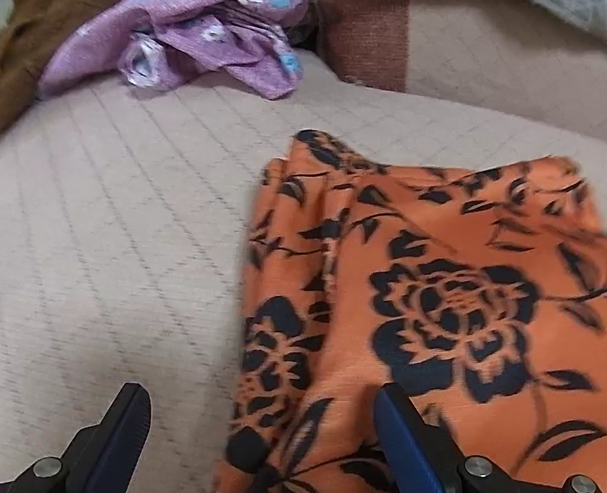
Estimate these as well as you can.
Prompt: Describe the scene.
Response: An orange cloth with a black floral print lies folded on a pale, quilted-looking surface. A crumpled purple flowered cloth and a brown fabric sit near the top left. Two dark gripper fingers reach in from the bottom edge.

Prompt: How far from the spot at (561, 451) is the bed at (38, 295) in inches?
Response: 11.1

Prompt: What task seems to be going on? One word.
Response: Folding

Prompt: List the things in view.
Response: Orange floral cloth, purple flowered cloth, brown fabric, pale bedding, gripper fingers

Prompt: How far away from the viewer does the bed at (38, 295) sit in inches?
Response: 8.0

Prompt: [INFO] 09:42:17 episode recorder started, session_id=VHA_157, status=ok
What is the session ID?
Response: VHA_157

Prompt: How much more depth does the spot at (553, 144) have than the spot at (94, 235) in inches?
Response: 5.3

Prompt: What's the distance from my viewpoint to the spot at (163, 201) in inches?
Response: 10.4

